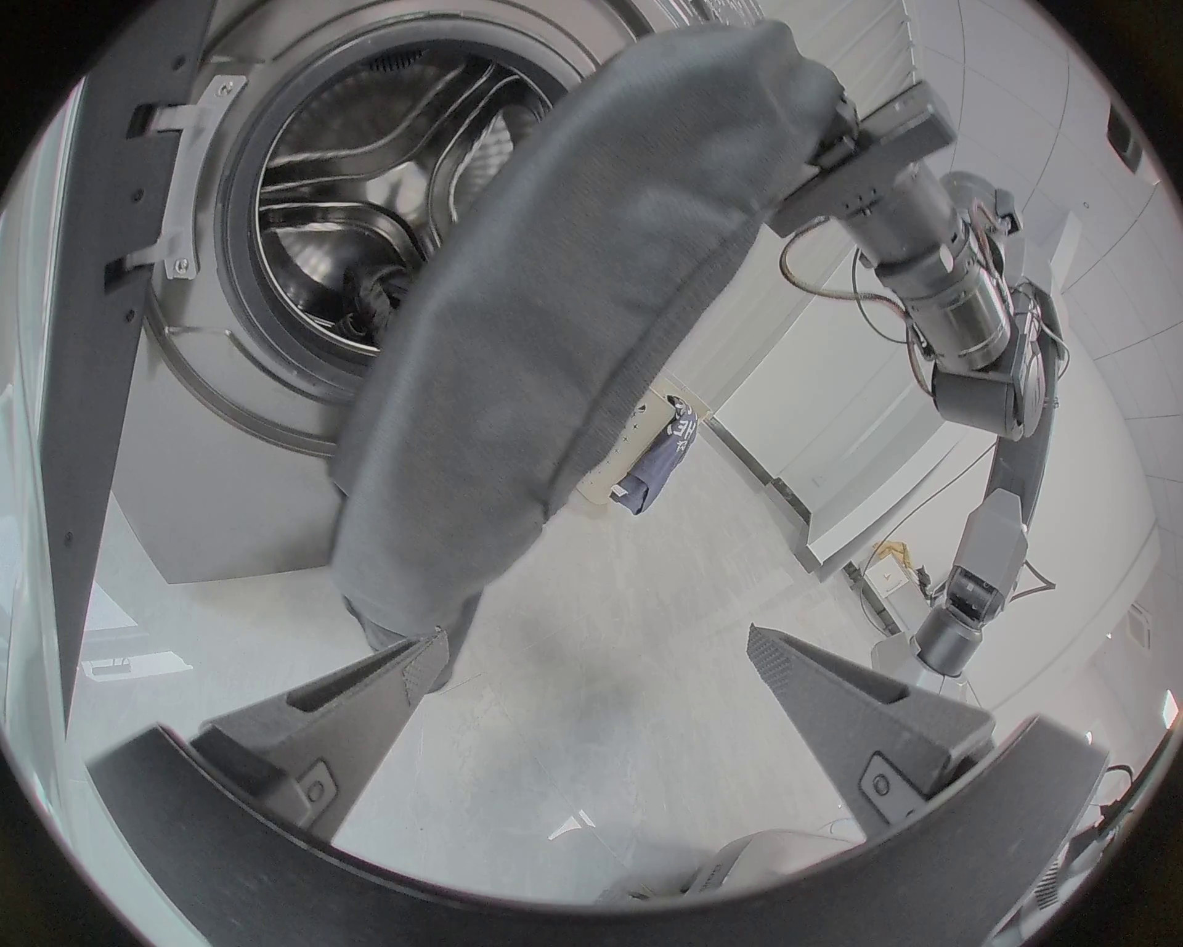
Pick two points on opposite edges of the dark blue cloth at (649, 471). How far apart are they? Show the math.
Physical span ~ 26.7 cm
Opposite edges: (627, 508), (689, 408)
Span in the image = sqrt((689 - 627)**2 + (508 - 408)**2) = 118 px
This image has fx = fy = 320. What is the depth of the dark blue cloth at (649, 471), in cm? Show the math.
Distance = focal length * physical span / span in the image = 320 * 26.7 / 118 = 72.4 cm
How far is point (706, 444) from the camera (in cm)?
211.6
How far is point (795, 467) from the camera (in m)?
2.195
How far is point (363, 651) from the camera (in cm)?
34.0
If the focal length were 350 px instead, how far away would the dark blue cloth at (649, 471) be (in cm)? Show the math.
Distance = focal length * physical span / span in the image = 350 * 26.7 / 118 = 79.2 cm
